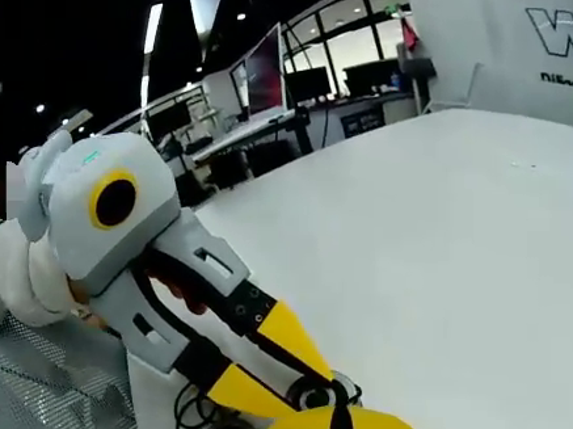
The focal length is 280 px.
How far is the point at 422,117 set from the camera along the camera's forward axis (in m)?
0.787

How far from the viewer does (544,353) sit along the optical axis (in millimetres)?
95

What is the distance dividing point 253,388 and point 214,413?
0.070 metres

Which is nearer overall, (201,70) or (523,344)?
(523,344)

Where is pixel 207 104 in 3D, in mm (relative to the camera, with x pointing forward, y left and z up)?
(3989, 1263, 1732)

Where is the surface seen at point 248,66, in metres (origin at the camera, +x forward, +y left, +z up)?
(0.807, 0.141, 0.481)

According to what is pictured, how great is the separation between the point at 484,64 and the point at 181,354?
2117 millimetres

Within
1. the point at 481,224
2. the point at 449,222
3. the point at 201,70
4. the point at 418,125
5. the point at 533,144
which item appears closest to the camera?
the point at 481,224

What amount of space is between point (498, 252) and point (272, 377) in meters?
0.209

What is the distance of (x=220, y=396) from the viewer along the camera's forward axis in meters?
0.106

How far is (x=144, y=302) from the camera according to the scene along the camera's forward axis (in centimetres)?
12.5

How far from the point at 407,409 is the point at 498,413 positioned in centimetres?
5.2

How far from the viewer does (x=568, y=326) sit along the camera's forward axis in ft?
0.326

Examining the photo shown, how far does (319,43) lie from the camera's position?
325.7 centimetres

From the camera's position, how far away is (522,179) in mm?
283

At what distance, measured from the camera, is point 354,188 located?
0.392 m

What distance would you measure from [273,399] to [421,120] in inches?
33.81

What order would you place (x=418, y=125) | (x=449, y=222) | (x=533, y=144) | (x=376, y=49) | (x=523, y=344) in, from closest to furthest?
(x=523, y=344) < (x=449, y=222) < (x=533, y=144) < (x=418, y=125) < (x=376, y=49)

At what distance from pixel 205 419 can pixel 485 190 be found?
37.4 centimetres

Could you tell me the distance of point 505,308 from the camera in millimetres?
137

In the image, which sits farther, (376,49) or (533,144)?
(376,49)

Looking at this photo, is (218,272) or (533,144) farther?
(533,144)

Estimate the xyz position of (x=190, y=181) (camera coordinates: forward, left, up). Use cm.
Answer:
(316.4, 113.7, 41.8)
